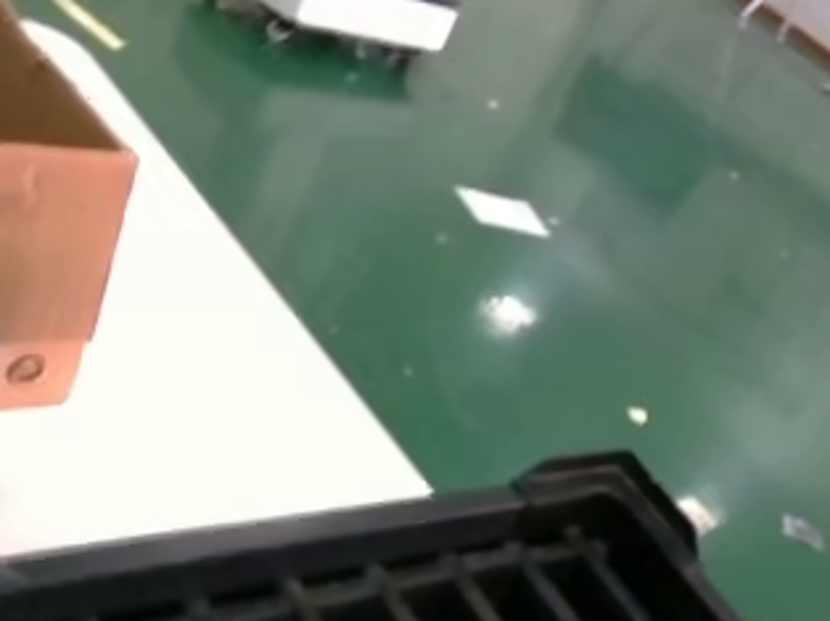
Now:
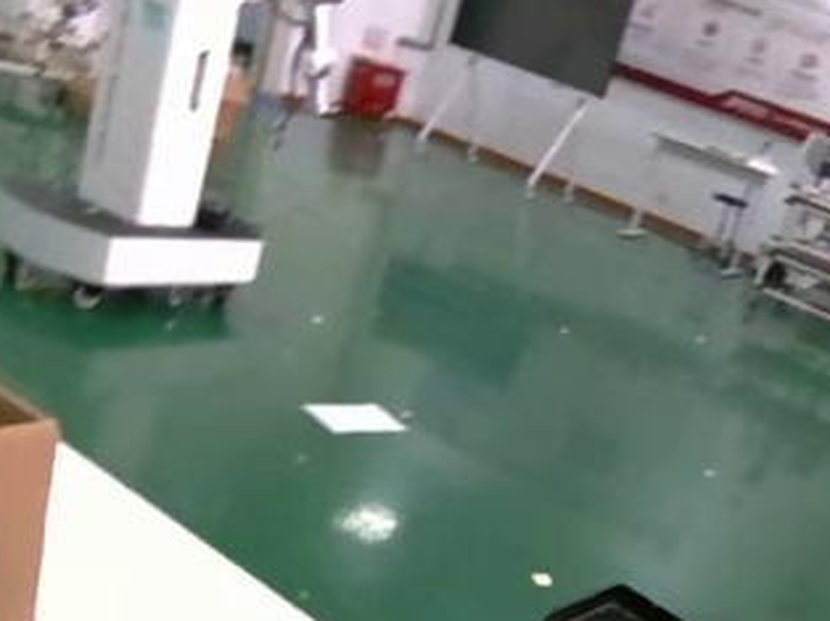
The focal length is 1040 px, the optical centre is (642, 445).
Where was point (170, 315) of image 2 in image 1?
[354, 67]
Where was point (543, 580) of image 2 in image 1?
[638, 416]
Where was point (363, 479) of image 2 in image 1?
[497, 274]
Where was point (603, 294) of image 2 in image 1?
[787, 147]
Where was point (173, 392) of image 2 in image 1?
[339, 144]
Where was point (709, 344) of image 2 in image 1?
out of view
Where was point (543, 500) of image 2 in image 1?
[663, 339]
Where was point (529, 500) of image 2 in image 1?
[650, 336]
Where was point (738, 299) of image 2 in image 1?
out of view
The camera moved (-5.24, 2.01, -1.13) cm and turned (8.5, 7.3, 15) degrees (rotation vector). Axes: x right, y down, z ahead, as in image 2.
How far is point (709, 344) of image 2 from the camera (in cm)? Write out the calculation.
In image 1: out of view, so can't triangulate
Estimated depth ≈ 561.1 cm
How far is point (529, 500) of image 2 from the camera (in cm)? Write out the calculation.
In image 1: (650, 336)
Lens distortion: small
Corrected for the turn = (650, 336) rotated by (-8.5, -7.3, -15) degrees = (510, 508)
Disparity in x = 510 − 529 = -19 px
Pixels from centre = 510 − 642 = -132 px
Depth = (focal length × move right − pixels from centre × move ahead) / disparity = (1040 × (-5.24) − (-132) × (-1.13)) / (-19) = (-5449.6 − 149.16) / (-19) = -5598.76 / (-19) = 294.7 cm
